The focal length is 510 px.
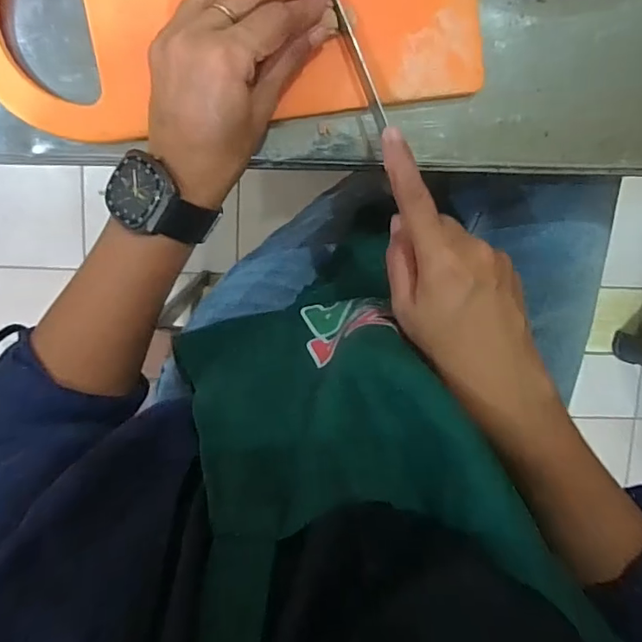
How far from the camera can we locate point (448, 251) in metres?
0.275

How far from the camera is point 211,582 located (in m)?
0.209

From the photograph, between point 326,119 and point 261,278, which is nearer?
point 326,119

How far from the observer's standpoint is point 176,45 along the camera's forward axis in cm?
24.6

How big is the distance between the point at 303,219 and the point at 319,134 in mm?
197

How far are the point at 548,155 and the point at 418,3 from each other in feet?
0.430

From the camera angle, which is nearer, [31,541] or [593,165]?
[31,541]

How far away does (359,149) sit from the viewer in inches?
12.72

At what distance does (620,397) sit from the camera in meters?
1.254

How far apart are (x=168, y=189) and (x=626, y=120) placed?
0.299 m

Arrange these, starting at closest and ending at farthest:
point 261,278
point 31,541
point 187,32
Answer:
1. point 31,541
2. point 187,32
3. point 261,278

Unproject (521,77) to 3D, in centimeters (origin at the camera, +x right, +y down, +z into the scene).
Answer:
(12.9, -15.8, 31.1)

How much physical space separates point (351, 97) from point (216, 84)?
0.095 m

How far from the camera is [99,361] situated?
31.2 centimetres

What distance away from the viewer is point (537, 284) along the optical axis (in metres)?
0.439

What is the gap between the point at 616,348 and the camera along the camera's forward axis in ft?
3.659

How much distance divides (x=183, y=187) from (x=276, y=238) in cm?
23.4

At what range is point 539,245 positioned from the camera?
1.409 feet

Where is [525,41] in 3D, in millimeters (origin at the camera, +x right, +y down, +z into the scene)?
(130, -178, 304)

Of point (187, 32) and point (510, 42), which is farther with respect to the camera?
point (510, 42)

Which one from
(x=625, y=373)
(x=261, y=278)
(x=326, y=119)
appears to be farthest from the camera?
(x=625, y=373)

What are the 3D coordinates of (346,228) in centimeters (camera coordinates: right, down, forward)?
(2.5, -8.8, 47.3)

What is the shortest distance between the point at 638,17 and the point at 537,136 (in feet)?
0.313
